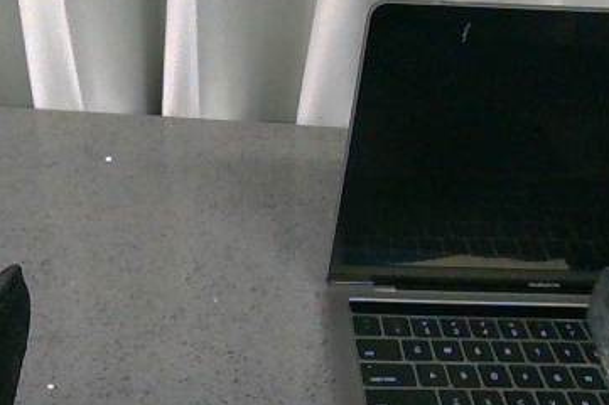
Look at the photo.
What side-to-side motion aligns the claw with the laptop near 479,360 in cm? right by 13.8 cm
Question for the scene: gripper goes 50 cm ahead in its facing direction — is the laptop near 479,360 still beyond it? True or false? false
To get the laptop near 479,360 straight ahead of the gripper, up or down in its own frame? down
